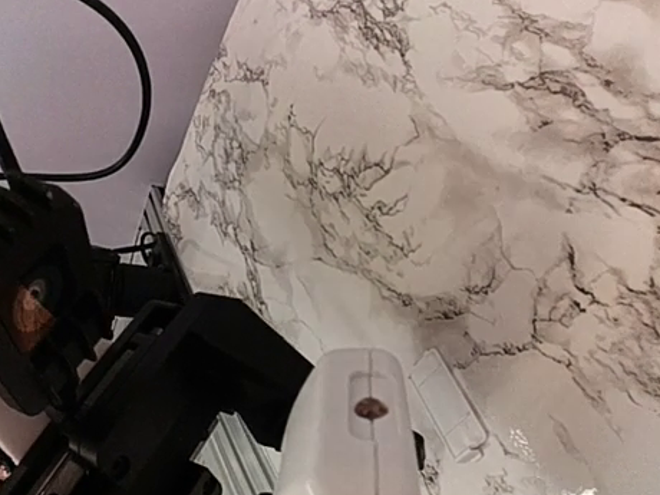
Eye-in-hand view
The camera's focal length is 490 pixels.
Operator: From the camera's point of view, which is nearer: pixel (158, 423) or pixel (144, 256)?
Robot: Pixel (158, 423).
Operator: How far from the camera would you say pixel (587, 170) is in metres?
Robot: 0.191 meters.
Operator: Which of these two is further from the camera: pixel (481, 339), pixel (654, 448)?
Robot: Pixel (481, 339).
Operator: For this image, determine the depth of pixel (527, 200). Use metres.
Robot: 0.214 meters.
